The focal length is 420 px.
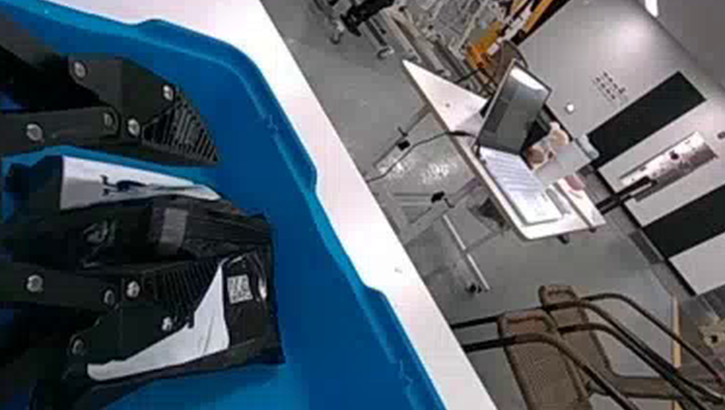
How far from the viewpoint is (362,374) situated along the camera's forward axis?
249 mm

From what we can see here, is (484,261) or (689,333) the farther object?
(689,333)

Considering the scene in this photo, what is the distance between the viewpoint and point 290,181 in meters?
0.282

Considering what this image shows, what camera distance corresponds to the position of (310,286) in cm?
27.1

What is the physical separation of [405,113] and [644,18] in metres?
6.319

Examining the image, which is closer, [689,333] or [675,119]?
[689,333]

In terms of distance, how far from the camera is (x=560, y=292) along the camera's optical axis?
5.656 feet

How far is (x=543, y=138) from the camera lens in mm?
1429

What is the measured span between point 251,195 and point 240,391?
12.8 cm

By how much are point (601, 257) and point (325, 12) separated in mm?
4270

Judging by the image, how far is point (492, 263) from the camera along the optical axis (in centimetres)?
262.6

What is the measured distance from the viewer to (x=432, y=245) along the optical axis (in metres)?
2.195

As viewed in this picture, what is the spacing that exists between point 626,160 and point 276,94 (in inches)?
350.99

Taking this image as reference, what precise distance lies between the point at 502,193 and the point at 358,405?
87.6 centimetres

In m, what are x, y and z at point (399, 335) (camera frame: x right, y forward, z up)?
(0.021, 0.246, -0.076)

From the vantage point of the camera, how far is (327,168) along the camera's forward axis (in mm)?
454

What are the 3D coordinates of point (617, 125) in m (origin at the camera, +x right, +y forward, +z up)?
(4.612, 7.706, 1.450)

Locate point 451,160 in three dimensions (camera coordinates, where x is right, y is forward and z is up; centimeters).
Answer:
(69.3, 331.2, 35.0)

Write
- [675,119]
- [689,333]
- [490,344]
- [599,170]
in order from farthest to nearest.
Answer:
[599,170], [675,119], [689,333], [490,344]

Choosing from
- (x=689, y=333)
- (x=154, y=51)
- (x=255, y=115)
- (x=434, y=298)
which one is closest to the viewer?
(x=154, y=51)

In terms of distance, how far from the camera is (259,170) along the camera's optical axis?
0.296 m

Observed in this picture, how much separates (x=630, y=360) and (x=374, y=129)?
3105 millimetres

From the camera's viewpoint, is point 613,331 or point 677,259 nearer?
point 613,331
